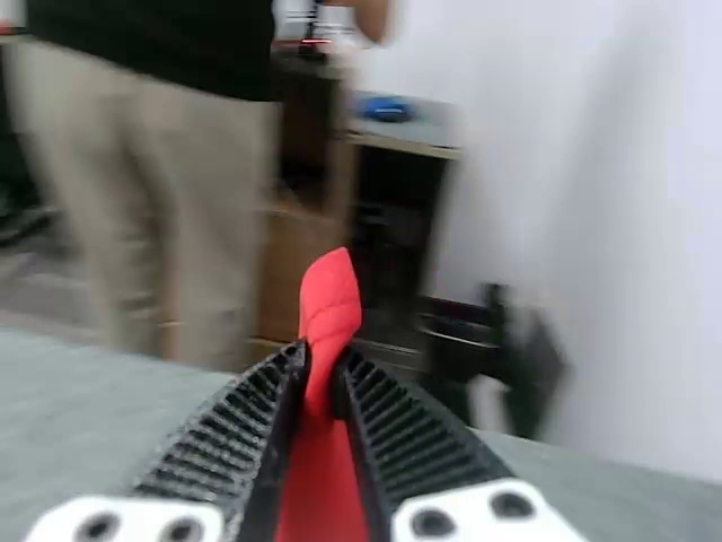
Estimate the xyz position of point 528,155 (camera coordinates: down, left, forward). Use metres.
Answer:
(-0.289, -0.457, 1.348)

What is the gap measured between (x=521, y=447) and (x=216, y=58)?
1.994 ft

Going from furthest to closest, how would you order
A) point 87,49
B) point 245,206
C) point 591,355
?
point 591,355 > point 245,206 > point 87,49

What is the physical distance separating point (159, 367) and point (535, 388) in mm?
986

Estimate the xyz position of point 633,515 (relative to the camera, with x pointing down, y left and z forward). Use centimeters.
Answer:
(23.9, -26.7, 49.1)

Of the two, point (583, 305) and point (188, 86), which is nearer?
point (188, 86)

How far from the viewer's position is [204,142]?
736 mm

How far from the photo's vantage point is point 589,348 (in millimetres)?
1066

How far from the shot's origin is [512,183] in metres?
1.427

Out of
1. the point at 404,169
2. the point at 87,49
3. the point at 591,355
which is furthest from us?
the point at 404,169

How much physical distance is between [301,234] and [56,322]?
910 mm

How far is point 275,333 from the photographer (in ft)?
4.187

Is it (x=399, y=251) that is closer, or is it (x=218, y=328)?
(x=218, y=328)

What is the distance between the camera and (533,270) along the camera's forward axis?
137.6cm

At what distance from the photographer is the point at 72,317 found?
5.139 ft

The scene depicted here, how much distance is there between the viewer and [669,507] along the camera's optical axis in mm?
500

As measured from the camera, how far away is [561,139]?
1213 millimetres

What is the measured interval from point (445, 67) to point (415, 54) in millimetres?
100

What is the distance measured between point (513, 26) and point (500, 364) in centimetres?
87.2

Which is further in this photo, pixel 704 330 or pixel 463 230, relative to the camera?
pixel 463 230

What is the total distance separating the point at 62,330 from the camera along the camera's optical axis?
4.972 feet

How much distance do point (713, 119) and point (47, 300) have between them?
1.746 m

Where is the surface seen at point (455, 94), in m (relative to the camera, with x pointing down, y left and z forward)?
(-0.474, -0.280, 1.425)
